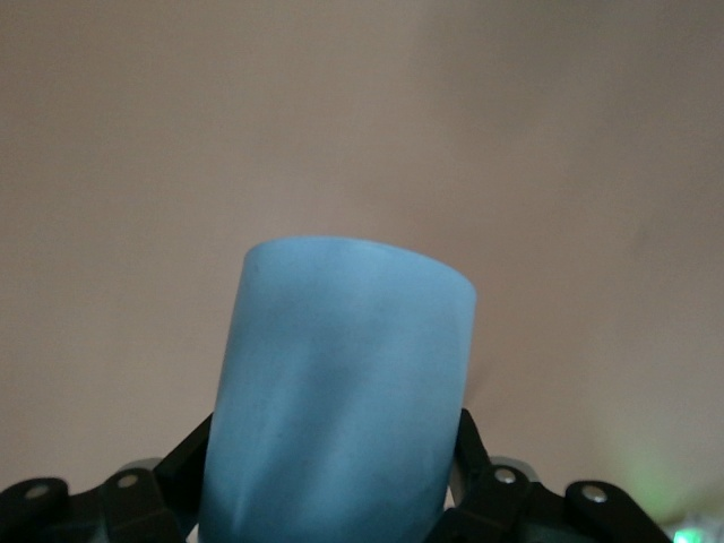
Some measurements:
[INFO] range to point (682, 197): 16.0 inches
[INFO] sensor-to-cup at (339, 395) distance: 4.0 inches
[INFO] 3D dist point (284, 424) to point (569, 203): 15.5 inches
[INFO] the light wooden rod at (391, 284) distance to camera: Not in frame
